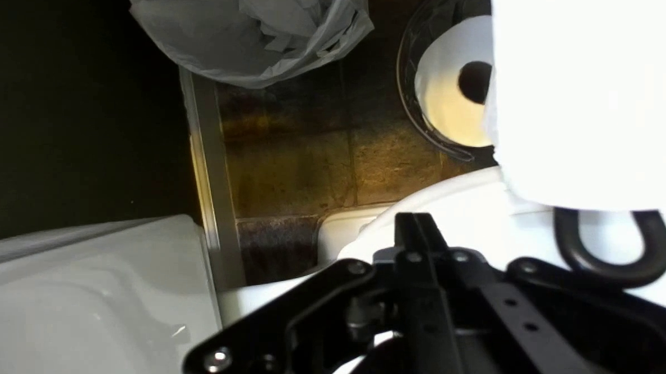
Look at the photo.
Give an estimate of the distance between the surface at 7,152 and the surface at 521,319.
0.494 m
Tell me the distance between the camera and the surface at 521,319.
0.090 m
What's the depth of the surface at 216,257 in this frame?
0.759 m
